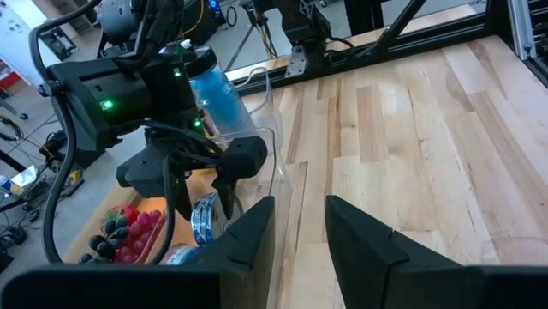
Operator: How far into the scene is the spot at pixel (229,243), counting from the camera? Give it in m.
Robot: Somewhere near 0.067 m.
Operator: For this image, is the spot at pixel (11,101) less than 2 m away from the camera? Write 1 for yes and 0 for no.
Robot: 0
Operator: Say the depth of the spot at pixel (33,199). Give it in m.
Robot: Roughly 2.755 m from the viewpoint.
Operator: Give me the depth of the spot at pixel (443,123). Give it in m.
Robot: Close to 0.434 m.
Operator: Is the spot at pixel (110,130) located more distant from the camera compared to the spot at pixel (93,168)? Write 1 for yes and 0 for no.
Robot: 0
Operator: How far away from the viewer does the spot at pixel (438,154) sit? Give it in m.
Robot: I'd say 0.396 m.
